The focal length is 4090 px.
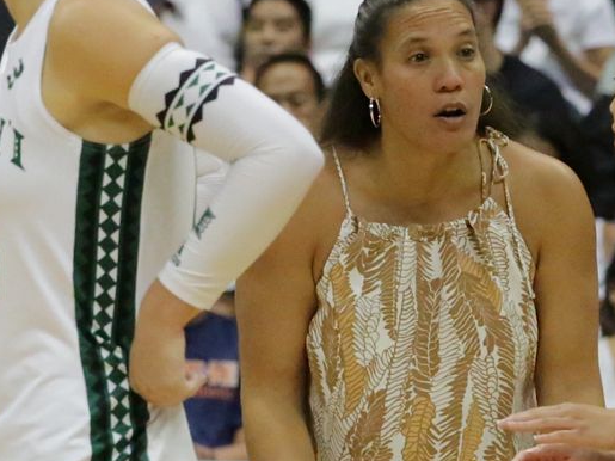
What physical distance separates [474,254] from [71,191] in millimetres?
1205

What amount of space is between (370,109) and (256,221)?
1.40 m

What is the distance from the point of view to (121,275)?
227 inches

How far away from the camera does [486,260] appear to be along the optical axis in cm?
673

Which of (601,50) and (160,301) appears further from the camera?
(601,50)

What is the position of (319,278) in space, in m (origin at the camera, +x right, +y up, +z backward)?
(0.02, -0.08, -6.77)

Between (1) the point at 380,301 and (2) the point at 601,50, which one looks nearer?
(1) the point at 380,301

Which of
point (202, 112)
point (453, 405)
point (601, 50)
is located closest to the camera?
point (202, 112)

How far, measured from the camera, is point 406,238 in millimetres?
6741

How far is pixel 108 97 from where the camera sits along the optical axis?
5.60 metres

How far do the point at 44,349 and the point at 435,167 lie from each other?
122 cm

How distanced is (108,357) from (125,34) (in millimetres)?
480

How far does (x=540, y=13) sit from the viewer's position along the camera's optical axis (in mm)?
17190

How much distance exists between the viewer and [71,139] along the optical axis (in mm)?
5704

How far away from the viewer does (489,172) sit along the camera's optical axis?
6.85 metres

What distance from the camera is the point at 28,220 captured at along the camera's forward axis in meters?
5.75

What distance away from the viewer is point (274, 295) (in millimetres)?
6732

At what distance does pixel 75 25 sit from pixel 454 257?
1.27 m

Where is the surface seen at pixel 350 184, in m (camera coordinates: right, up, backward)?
(0.07, 0.08, -6.83)

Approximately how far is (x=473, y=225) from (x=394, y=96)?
0.85 feet

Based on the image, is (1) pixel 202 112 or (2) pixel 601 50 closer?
(1) pixel 202 112

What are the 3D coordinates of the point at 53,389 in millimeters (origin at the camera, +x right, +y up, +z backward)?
(-355, -223, -5720)

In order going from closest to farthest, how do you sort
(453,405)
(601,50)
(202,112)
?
(202,112), (453,405), (601,50)
